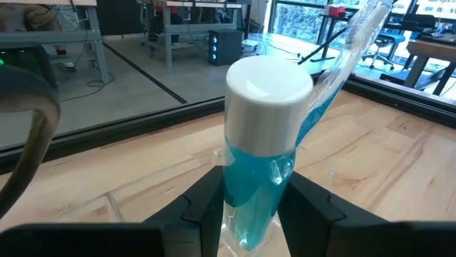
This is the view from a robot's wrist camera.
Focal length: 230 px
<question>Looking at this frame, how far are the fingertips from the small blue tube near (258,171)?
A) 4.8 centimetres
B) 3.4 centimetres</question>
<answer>B</answer>
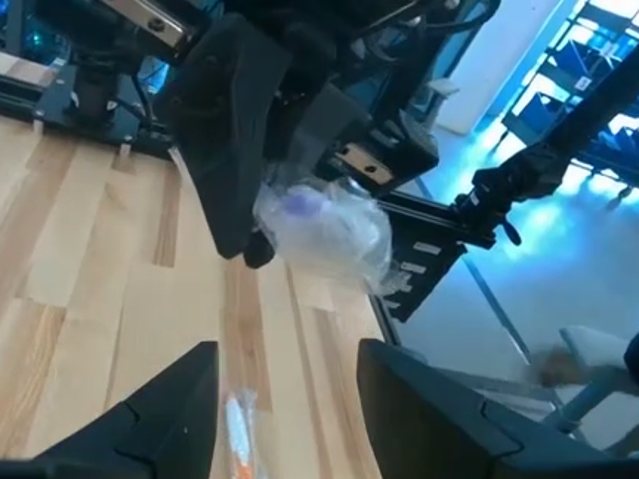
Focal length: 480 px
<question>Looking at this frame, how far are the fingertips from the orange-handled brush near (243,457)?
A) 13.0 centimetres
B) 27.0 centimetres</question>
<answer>B</answer>
